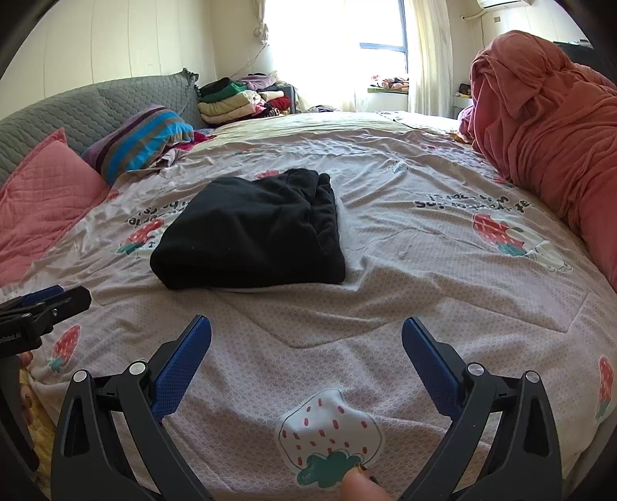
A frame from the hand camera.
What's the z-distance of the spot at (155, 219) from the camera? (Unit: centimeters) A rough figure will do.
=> It's 39cm away.
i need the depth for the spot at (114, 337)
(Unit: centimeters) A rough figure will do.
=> The depth is 17cm.
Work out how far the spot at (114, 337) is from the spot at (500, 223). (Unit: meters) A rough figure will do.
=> Roughly 0.53m in a straight line.
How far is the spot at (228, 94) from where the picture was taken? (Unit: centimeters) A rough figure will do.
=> I'd say 157cm.
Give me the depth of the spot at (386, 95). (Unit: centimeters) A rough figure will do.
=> Depth: 226cm.
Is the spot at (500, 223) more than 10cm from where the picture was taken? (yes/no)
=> Yes
